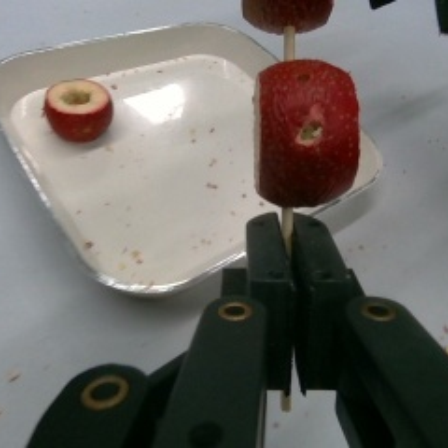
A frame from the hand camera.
Input: To tow the white tray @ (152, 200) toward the nearer side edge of the picture, do you pull it right?
Output: no
Input: If the photo were rotated 180 degrees, which side would the cored red fruit @ (305, 94) end up on, right or left?
Output: left
Input: If the cored red fruit @ (305, 94) were pushed a little toward the left edge of the frame, would it get farther from the centre?
Output: no
